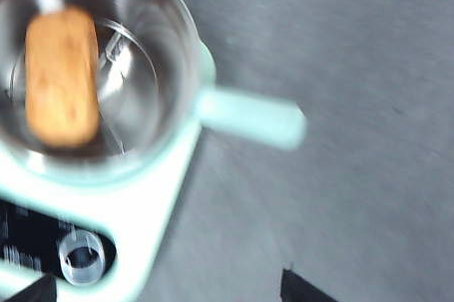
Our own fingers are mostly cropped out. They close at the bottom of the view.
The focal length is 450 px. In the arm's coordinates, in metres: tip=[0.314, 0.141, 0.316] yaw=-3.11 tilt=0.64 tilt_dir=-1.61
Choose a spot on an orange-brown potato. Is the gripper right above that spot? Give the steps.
Orange-brown potato: pixel (62, 51)
Where the gripper would land: (149, 296)
Error right in the picture ≈ -0.062 m
Error up in the picture ≈ 0.148 m
Picture right, in the arm's axes = (cos(yaw), sin(yaw)) = (cos(-3.11), sin(-3.11)) = (-1.000, -0.032)
Picture up, in the arm's axes = (-sin(yaw), cos(yaw)) = (0.032, -1.000)
Move = error right × picture right + error up × picture up = -0.062 × (-1.000, -0.032) + 0.148 × (0.032, -1.000) = (0.067, -0.146) m
Target = tip + move = (0.314, 0.141) + (0.067, -0.146) = (0.381, -0.005) m
Length of the move = √(0.067² + (-0.146)²) = 0.161 m
Lined up (within 0.02 m)? 0.161 ≥ 0.02, so no
